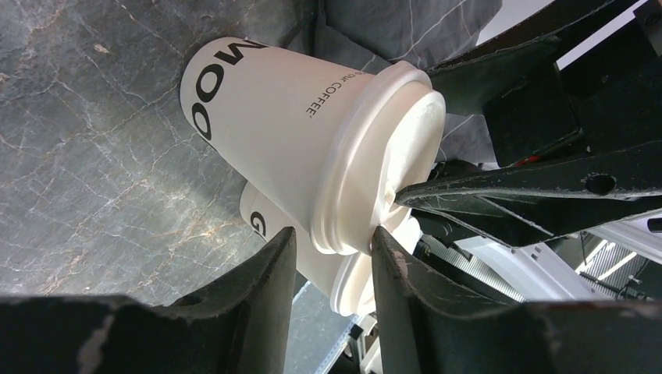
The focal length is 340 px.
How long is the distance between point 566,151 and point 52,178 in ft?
0.800

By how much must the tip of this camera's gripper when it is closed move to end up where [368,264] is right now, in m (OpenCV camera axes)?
(0.021, 0.028, 0.056)

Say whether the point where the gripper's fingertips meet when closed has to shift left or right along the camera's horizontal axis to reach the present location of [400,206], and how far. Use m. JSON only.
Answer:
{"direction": "right", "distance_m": 0.033}

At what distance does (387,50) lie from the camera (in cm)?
24.8

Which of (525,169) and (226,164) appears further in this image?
(226,164)

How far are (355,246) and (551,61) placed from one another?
134 millimetres

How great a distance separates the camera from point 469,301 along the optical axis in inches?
2.68

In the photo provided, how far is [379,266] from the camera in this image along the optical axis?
0.113m

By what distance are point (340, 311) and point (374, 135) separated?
143 mm

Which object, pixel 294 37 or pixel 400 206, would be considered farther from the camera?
pixel 294 37

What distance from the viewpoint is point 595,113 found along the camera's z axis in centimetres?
15.5

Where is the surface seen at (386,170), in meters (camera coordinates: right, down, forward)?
(0.019, -0.007, 0.126)

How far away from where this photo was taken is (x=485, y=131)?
0.425m

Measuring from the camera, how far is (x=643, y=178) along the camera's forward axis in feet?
0.400

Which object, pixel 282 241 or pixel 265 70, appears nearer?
pixel 282 241

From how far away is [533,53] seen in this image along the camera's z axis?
162mm

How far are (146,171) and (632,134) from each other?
236 millimetres

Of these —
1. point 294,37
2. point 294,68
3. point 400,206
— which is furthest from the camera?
point 294,37

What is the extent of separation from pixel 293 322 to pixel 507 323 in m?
0.465

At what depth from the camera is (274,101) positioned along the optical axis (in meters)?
0.135

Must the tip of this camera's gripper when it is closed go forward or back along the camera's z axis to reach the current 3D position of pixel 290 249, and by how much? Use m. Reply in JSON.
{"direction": "back", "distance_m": 0.025}

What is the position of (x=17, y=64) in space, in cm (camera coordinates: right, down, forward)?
(-11.8, -4.6, 12.5)

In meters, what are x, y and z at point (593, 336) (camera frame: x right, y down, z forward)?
(0.024, 0.014, 0.031)

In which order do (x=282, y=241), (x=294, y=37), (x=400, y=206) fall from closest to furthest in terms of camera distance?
(x=282, y=241) < (x=400, y=206) < (x=294, y=37)

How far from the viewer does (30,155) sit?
0.140m

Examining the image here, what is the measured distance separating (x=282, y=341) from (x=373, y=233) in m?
0.051

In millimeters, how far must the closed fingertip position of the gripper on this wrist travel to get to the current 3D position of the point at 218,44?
112
